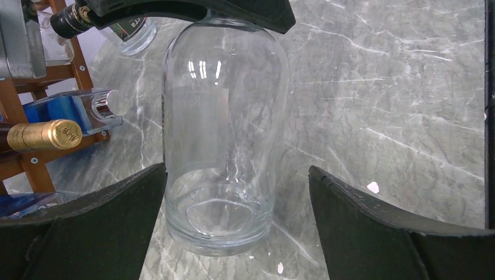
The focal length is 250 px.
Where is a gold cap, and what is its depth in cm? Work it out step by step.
Position in the image: (55, 134)
Edges: (44, 122), (45, 148)
Span in the image = √((45 - 44)² + (148 - 122)²) = 26 px
True span ≈ 2.5 cm
Depth = focal length × true span / span in the image = 250 × 2.5 / 26 = 24.0 cm
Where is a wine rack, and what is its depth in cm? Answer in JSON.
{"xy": [28, 163], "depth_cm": 30.6}
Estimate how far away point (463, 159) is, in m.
0.20
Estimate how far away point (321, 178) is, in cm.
12.7
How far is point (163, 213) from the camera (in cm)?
29.7
